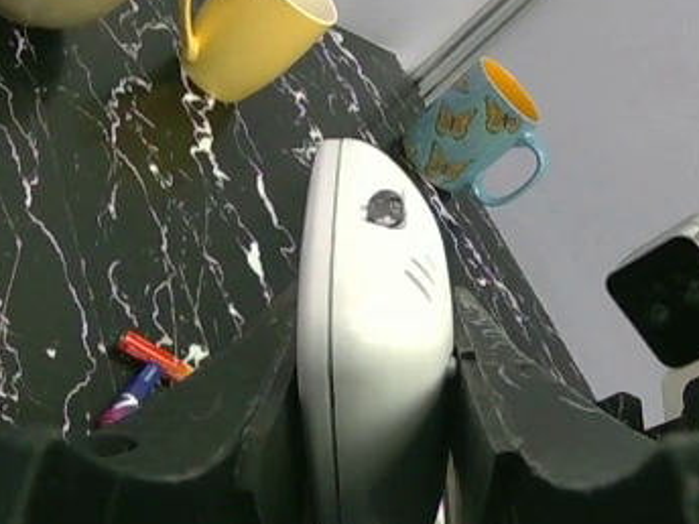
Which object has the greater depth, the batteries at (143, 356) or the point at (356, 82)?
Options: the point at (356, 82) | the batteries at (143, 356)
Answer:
the point at (356, 82)
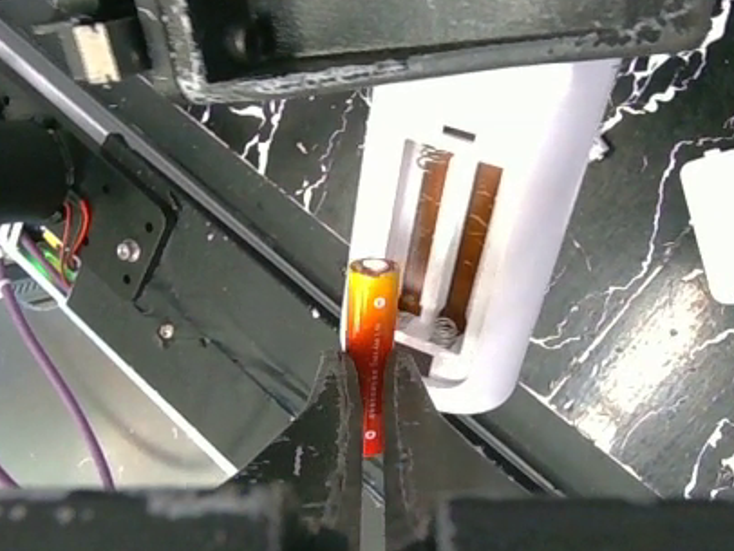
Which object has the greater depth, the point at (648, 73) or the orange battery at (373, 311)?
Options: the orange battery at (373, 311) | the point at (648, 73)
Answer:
the point at (648, 73)
